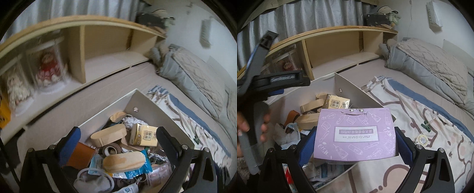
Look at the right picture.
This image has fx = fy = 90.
The wooden headboard shelf at pixel (340,48) sits 0.745 m from the camera.
The actual distance between the spot at pixel (387,75) and the wooden headboard shelf at pixel (340,48) is close to 0.507 m.
For the white open-topped bin at pixel (355,95) versus the beige throw at pixel (429,62), the deeper object is the beige throw.
